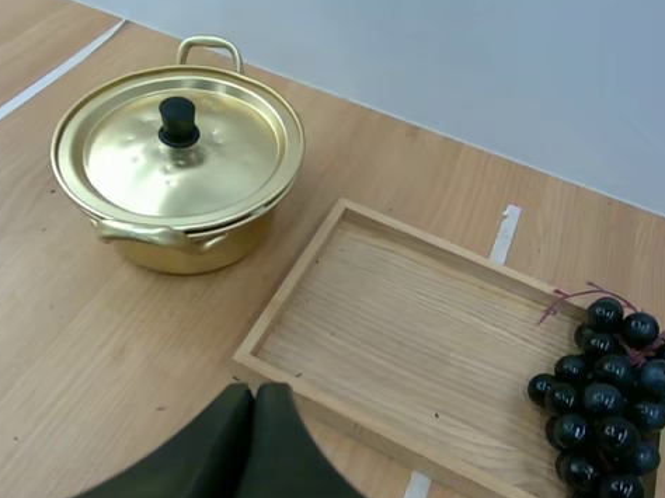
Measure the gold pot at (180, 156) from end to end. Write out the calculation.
Actual size ~ 16.6 cm
Edge pixels: (123, 78), (253, 248)
Size in pixels = sqrt((253 - 123)**2 + (248 - 78)**2) = 214 px
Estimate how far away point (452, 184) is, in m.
0.484
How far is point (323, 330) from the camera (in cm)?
37.2
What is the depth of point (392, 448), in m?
0.321
